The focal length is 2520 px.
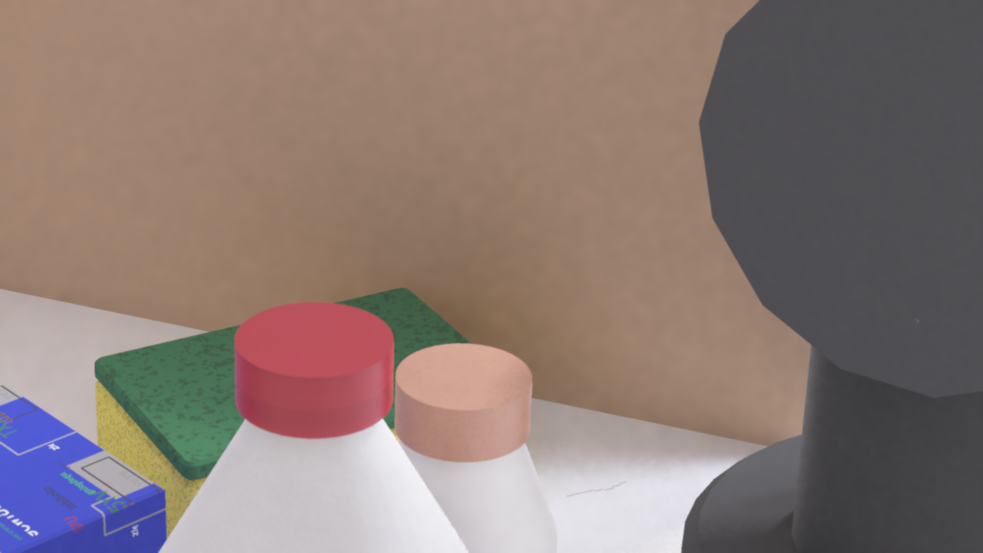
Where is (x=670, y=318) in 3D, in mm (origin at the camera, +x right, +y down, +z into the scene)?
(55, 13, 779)

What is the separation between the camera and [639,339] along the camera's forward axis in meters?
0.786

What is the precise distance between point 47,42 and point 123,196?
56mm

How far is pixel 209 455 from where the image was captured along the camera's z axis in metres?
0.701

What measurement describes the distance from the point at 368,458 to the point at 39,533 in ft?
0.528

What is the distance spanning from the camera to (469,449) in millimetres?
543

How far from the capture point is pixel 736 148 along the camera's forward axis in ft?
1.944

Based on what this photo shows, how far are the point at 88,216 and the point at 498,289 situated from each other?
0.145 m

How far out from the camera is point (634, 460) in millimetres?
776

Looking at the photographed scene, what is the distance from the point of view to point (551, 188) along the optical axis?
77.4cm

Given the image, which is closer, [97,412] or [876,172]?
[876,172]

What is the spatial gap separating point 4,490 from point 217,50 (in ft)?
0.693

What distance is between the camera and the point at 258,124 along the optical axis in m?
0.800

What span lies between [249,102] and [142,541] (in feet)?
0.677

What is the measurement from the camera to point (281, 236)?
0.815 m

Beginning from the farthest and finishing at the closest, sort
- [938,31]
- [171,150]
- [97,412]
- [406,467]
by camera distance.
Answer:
[171,150]
[97,412]
[938,31]
[406,467]

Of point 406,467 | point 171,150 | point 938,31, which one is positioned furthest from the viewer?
point 171,150

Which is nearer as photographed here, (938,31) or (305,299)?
(938,31)

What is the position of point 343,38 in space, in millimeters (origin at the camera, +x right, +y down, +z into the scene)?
(-46, -73, 776)

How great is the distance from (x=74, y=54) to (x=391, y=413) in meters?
0.176

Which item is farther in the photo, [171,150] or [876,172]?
[171,150]

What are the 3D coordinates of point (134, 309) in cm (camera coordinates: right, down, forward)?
(-12.0, 1.1, 84.7)

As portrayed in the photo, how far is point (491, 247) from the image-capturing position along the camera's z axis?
79.0 cm
